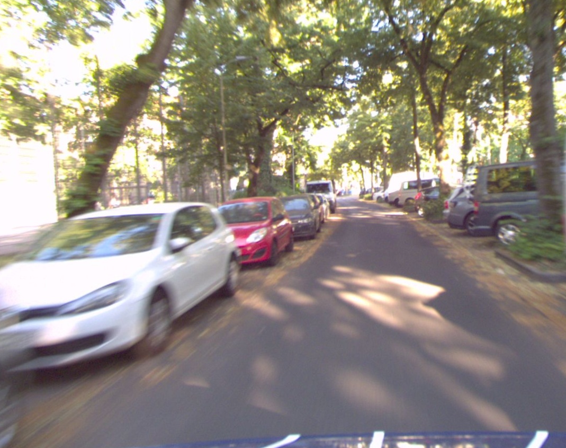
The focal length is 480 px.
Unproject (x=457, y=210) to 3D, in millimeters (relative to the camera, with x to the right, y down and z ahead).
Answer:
(4986, -360, 12993)

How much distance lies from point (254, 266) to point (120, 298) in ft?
17.0

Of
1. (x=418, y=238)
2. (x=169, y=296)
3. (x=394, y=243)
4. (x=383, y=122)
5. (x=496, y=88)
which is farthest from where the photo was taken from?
(x=383, y=122)

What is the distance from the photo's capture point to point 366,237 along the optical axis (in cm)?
1553

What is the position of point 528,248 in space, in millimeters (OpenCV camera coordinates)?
(4216, 443, 7638)

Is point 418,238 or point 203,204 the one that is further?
point 203,204

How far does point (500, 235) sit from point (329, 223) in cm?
1349

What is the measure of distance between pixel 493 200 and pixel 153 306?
7.65m

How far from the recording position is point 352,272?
9.50 metres

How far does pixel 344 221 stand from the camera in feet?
78.5

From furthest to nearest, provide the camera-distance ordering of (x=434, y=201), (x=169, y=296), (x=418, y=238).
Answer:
1. (x=434, y=201)
2. (x=418, y=238)
3. (x=169, y=296)

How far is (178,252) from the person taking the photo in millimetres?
6079

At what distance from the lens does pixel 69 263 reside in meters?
5.99

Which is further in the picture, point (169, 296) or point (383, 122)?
point (383, 122)

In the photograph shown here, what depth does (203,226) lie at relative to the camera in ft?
24.6

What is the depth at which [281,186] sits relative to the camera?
40.2 meters

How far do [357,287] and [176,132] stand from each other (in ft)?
53.8

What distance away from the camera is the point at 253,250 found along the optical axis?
32.6 feet

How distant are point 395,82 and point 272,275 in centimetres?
2266

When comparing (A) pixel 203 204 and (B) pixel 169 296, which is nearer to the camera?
(B) pixel 169 296

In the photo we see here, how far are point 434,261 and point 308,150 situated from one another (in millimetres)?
39729

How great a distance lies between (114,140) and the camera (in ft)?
37.0

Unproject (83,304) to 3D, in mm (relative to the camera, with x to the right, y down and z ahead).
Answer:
(-1674, 681, 4743)
